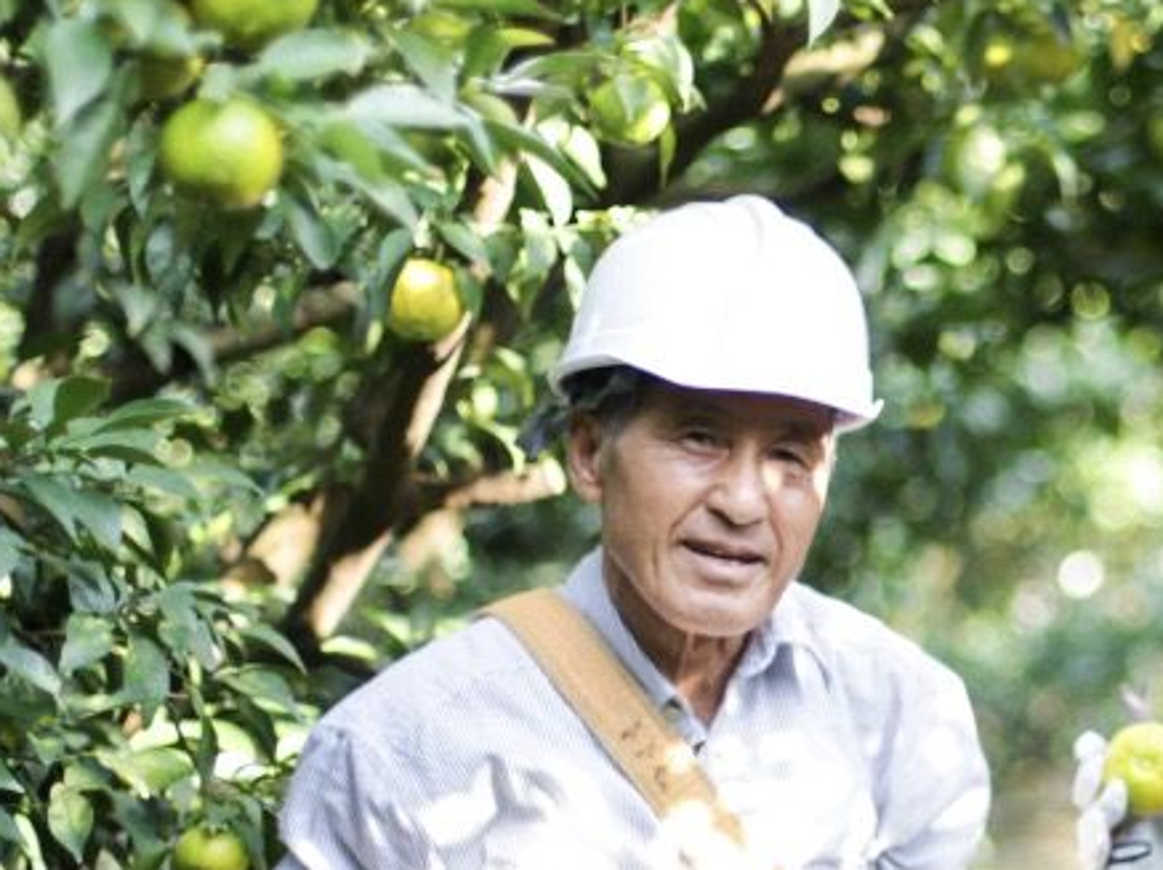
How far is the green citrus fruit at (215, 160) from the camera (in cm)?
165.9
